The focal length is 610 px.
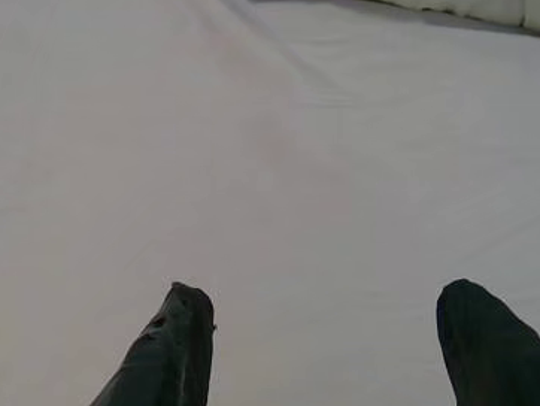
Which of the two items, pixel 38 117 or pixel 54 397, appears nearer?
pixel 54 397

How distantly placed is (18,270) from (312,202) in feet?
0.57

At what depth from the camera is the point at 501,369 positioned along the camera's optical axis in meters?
0.08

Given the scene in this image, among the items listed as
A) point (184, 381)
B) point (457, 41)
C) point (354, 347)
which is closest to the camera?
point (184, 381)

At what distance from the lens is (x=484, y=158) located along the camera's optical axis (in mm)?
340

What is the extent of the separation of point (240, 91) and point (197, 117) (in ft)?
0.12

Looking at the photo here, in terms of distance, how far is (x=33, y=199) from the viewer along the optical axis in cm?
39.4

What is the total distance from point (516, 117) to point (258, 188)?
0.504 feet

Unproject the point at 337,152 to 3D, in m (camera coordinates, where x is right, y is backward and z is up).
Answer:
(0.040, -0.366, 0.029)

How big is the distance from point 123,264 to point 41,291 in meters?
0.05

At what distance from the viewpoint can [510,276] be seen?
0.29 meters

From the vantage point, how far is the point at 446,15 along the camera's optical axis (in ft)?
1.44

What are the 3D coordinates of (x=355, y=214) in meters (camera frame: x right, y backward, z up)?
(0.046, -0.330, -0.006)

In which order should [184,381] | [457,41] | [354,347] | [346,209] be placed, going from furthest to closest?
1. [457,41]
2. [346,209]
3. [354,347]
4. [184,381]

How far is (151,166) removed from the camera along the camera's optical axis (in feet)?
1.29

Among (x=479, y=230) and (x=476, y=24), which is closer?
(x=479, y=230)

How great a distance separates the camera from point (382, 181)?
343mm

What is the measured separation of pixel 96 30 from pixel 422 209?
345 mm

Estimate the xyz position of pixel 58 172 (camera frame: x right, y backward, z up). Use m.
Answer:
(-0.141, -0.408, 0.020)

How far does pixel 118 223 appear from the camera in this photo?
1.190 ft

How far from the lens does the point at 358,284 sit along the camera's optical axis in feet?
0.98

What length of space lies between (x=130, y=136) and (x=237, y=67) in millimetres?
93

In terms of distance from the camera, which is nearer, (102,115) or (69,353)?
(69,353)
